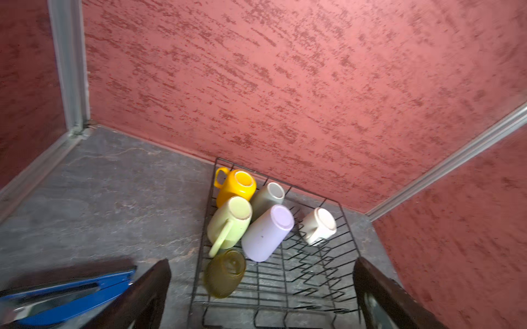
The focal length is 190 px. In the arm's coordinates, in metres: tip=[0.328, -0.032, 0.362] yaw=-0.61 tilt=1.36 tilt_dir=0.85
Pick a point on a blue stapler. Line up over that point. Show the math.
Blue stapler: at (75, 294)
Going straight down, the gripper lands: below the picture
Error right in the picture ~ -0.138 m
Error up in the picture ~ 0.057 m
Picture right, in the arm's axes = (cos(yaw), sin(yaw)) = (cos(-0.61), sin(-0.61)) = (0.820, -0.573)
Picture up, in the arm's axes = (-sin(yaw), cos(yaw)) = (0.573, 0.820)
Move = error right * picture right + error up * picture up = -0.138 * (0.820, -0.573) + 0.057 * (0.573, 0.820) = (-0.080, 0.126) m
New position = tip + move = (0.328, -0.032) + (-0.080, 0.126) = (0.248, 0.094) m
Distance to move = sqrt((-0.080)**2 + 0.126**2) = 0.149 m
Lined up before the move (within 0.02 m)? 0.149 >= 0.02, so no
